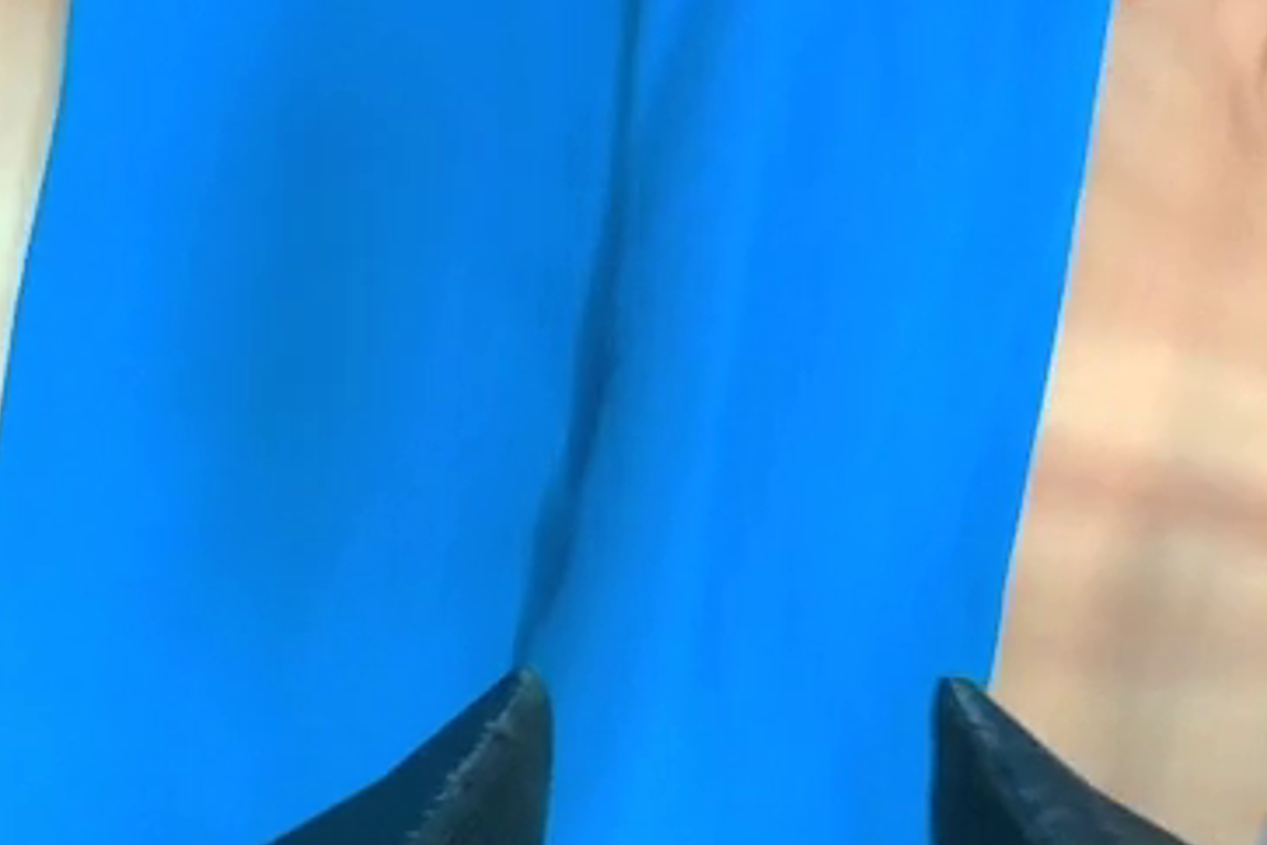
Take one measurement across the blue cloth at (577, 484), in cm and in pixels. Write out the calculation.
Real size ≈ 19.4 cm
Edges: (8, 394), (1008, 552)
Size in the image = √((1008 - 8)² + (552 - 394)²) = 1012 px
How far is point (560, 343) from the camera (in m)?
0.240
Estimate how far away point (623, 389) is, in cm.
24.5
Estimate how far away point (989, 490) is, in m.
0.288
